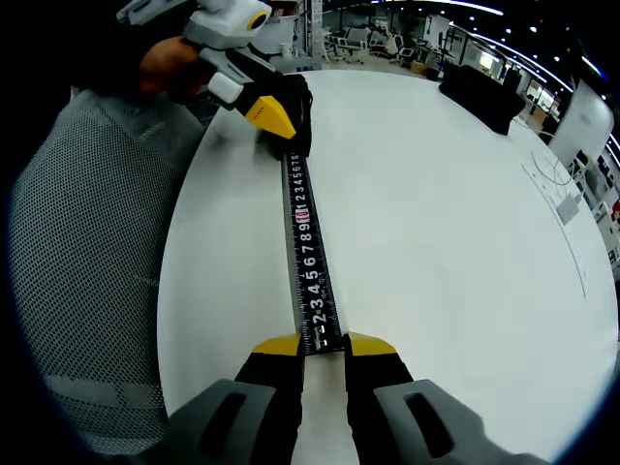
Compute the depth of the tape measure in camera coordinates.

Around 12.2cm.

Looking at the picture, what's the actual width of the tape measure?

Around 2.5cm.

